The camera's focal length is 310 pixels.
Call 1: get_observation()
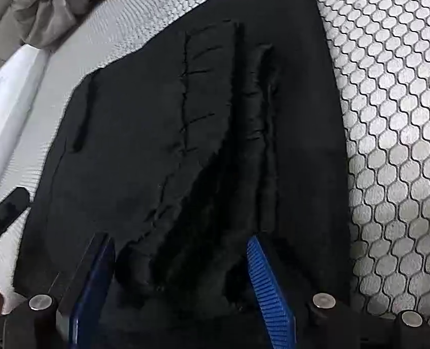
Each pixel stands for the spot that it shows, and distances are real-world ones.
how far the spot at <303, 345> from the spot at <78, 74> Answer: approx. 52.3 cm
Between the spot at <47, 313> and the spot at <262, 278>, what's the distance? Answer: approx. 6.3 cm
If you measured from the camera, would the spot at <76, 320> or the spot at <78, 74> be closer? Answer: the spot at <76, 320>
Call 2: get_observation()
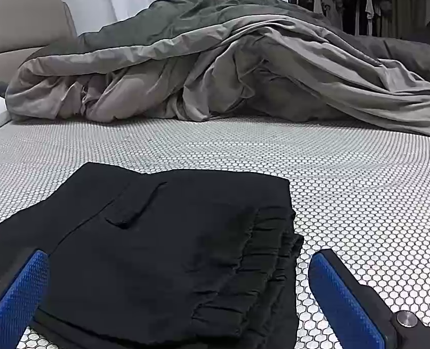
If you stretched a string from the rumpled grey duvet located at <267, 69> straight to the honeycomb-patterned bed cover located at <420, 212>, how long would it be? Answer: approx. 44.2 cm
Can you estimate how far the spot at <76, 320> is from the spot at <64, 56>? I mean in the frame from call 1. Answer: approx. 72.1 cm
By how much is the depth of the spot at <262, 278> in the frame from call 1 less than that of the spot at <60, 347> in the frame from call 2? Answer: 7.3 cm
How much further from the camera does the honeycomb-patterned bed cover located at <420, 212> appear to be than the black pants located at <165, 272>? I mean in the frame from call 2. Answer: approx. 11.5 cm
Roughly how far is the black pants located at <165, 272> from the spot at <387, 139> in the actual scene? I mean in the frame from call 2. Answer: approx. 55.0 cm
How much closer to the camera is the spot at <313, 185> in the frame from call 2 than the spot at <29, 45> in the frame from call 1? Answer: 32.3 cm
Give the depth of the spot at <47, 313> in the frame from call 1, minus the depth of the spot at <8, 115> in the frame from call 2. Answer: -69.4 cm
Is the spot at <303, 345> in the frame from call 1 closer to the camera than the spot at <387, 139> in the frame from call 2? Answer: yes
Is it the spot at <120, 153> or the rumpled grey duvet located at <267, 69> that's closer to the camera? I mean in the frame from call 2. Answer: the spot at <120, 153>
